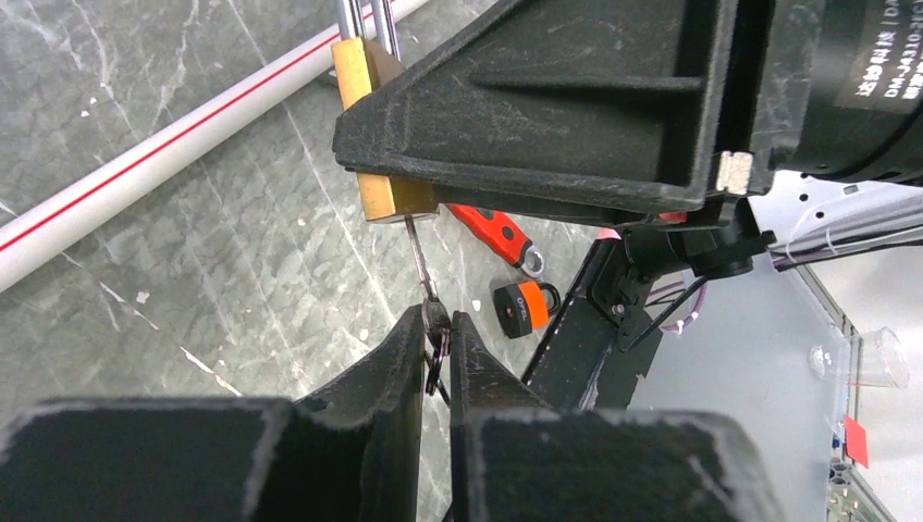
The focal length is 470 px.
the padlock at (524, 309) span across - 4cm
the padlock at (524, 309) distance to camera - 41cm
